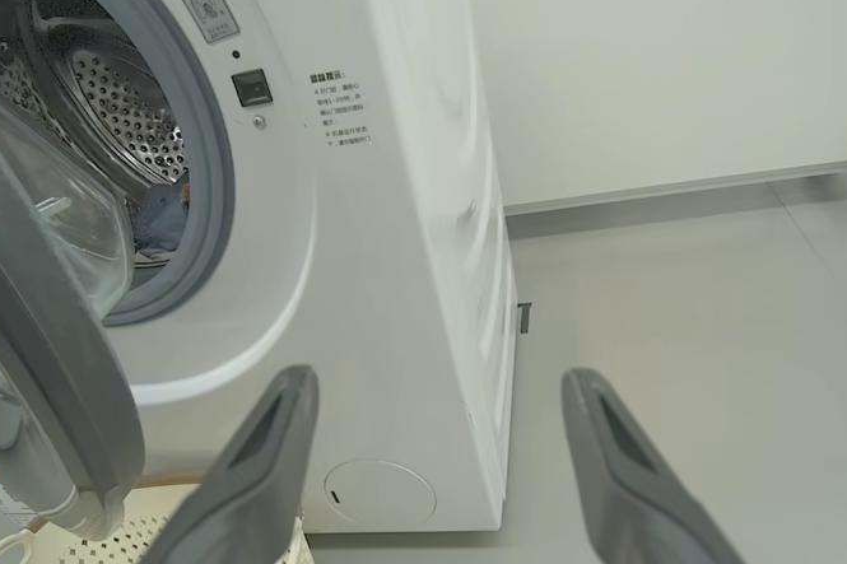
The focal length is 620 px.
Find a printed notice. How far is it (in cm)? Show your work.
Pixel: (340, 98)
Endpoints: (332, 70), (351, 145)
Apparent size = √((351 − 332)² + (145 − 70)²) = 77 px
Physical size ≈ 4.4 cm
Distance = focal length × physical size / apparent size = 620 × 4.4 / 77 = 35.4 cm
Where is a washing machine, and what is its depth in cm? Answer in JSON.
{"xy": [79, 102], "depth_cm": 73.9}
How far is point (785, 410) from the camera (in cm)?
66.6
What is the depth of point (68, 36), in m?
0.706
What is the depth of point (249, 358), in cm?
50.7
